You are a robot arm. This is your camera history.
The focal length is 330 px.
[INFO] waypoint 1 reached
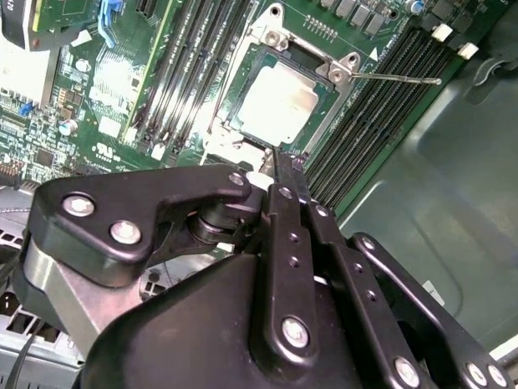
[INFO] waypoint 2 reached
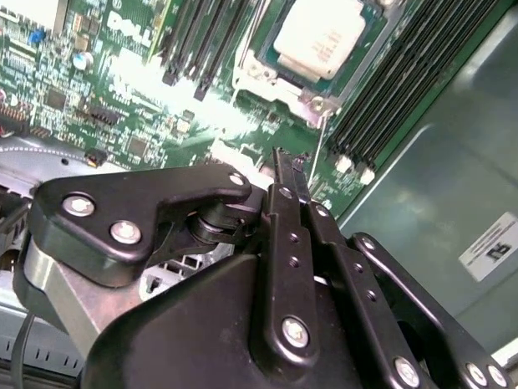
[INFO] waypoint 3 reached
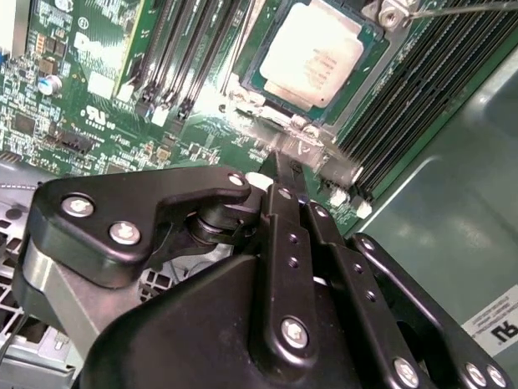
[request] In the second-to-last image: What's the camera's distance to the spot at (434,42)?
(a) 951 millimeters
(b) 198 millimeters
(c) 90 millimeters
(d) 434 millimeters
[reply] b
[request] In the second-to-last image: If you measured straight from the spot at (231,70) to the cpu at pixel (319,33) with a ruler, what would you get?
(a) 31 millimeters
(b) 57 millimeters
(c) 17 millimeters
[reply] b
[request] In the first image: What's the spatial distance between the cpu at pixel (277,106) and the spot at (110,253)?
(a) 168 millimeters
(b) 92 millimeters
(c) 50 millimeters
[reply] a
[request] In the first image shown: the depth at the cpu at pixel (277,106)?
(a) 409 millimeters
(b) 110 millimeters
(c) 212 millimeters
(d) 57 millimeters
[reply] c
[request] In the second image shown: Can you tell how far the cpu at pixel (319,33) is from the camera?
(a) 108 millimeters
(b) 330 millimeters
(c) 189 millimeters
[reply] c
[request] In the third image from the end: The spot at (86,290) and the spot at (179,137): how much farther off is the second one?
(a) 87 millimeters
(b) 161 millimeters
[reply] b
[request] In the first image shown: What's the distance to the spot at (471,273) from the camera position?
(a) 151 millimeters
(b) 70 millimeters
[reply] a
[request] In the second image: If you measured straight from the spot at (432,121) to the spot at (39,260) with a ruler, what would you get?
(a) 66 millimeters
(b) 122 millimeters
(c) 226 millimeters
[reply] c
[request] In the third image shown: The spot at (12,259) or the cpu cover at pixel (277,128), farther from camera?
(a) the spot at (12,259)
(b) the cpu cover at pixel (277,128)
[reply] a
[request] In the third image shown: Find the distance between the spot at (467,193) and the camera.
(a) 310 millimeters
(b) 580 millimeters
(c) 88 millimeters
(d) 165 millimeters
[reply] d
